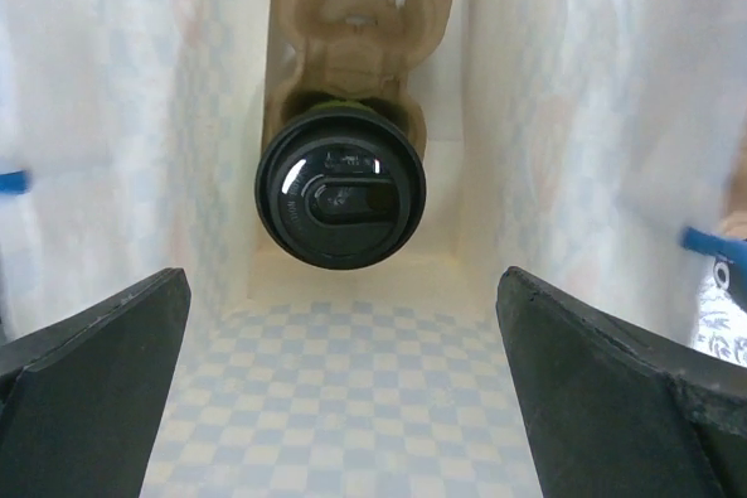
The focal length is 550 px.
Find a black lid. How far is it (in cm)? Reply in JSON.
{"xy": [339, 175], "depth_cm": 26.9}
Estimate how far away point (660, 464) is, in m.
0.07
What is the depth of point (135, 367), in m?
0.11
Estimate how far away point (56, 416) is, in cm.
8.2
